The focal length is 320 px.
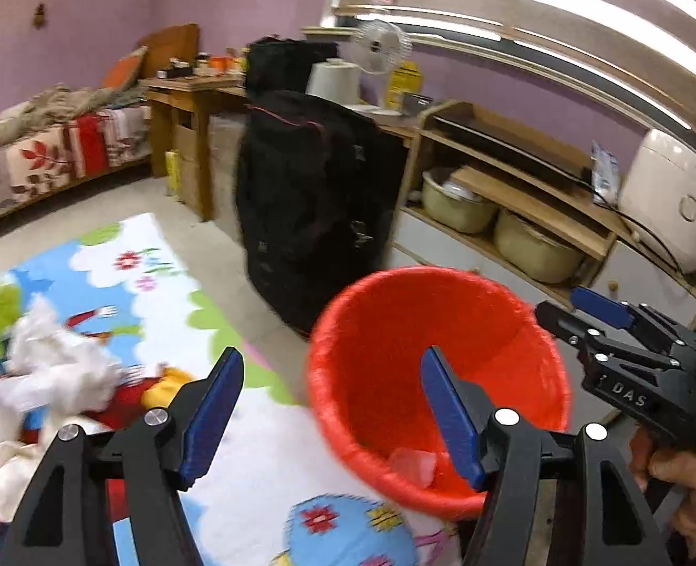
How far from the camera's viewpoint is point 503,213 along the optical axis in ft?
2.153

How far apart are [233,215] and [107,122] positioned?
121.5 centimetres

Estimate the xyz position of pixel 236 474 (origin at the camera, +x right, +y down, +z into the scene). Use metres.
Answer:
(-0.081, 0.144, 0.200)

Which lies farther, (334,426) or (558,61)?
(558,61)

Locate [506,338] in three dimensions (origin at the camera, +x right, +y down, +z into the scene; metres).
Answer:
(0.190, 0.067, 0.351)

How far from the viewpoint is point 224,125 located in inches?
44.00

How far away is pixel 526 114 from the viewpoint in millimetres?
726

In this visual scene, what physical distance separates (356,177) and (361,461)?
2.184 feet

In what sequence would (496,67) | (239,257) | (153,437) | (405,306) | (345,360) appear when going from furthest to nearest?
(239,257) → (496,67) → (405,306) → (345,360) → (153,437)

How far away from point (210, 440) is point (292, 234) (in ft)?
2.615

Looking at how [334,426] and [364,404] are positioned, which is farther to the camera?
[364,404]

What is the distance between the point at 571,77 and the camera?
61.0 cm

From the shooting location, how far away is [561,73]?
0.574 meters

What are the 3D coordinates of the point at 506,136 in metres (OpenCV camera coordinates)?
(0.405, -0.366, 0.689)

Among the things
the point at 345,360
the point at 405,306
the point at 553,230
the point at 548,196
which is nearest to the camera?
the point at 345,360

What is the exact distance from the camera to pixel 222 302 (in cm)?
114.8

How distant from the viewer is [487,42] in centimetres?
73.7

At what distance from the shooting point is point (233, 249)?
1.405 metres

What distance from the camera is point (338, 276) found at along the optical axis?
89.9cm

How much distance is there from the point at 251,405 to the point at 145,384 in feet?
0.330

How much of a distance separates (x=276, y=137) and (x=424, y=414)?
704 mm

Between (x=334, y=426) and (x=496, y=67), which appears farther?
(x=496, y=67)

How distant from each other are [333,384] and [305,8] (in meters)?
1.483
